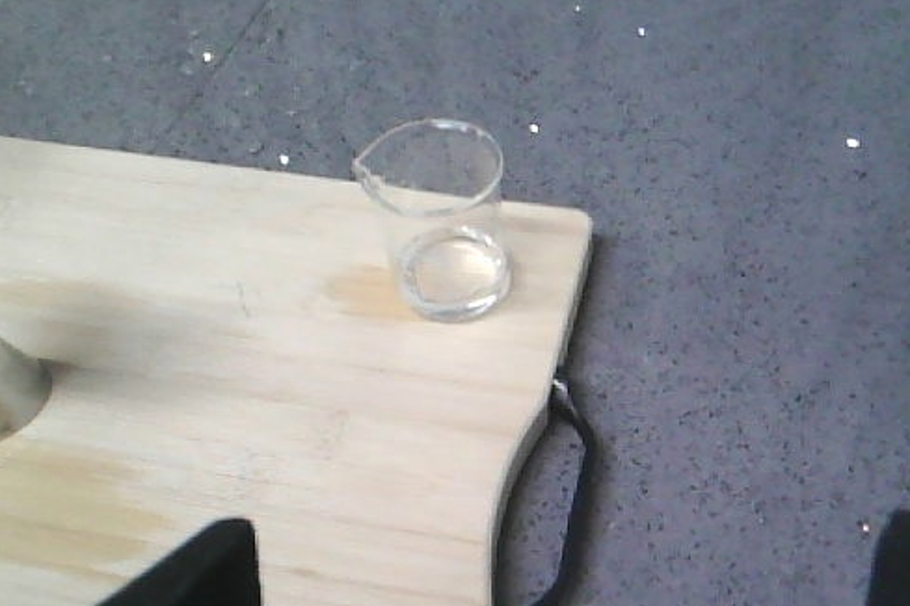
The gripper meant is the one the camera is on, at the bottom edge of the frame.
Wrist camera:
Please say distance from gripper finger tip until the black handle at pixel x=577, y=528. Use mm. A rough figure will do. 185 mm
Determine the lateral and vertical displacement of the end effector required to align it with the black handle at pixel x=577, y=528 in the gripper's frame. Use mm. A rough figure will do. 1 mm right and 95 mm down
